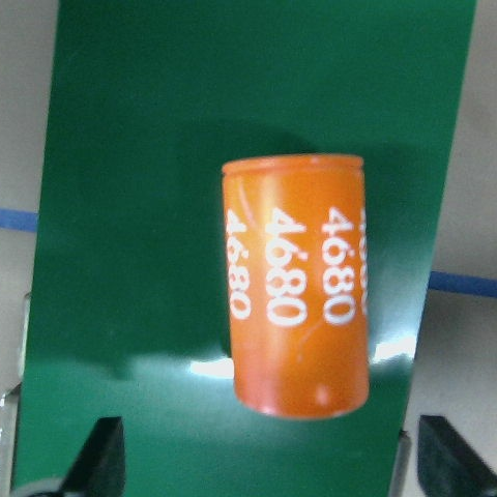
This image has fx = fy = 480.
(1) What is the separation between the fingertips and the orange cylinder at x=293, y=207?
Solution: 3.0 in
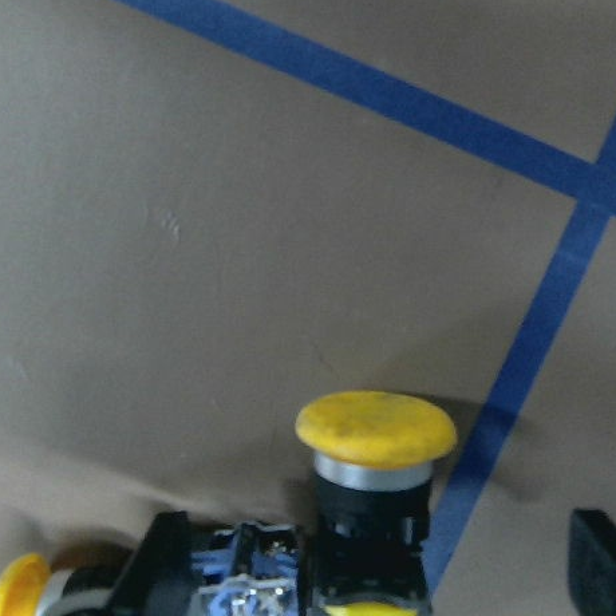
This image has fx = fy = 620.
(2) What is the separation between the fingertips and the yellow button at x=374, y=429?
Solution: 1.4 in
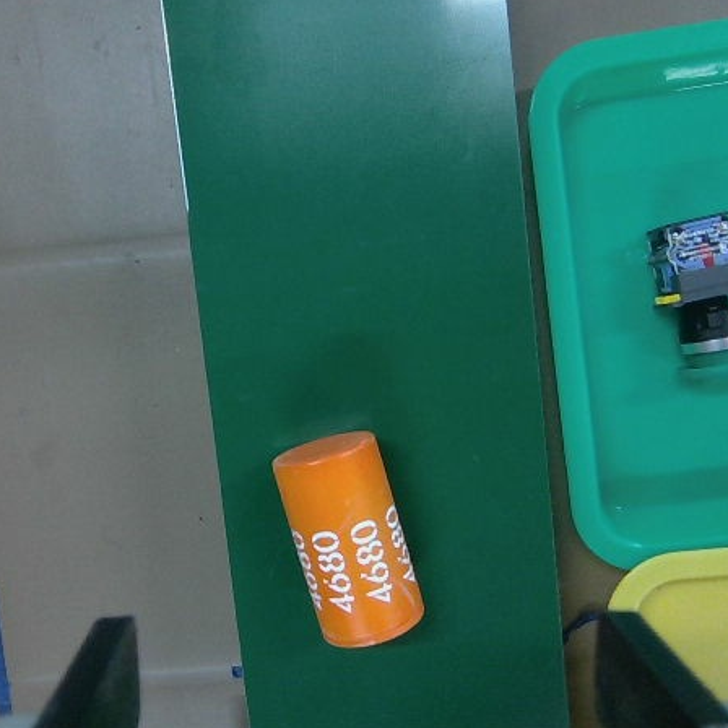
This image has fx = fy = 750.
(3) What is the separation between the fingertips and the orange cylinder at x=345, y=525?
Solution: 5.9 in
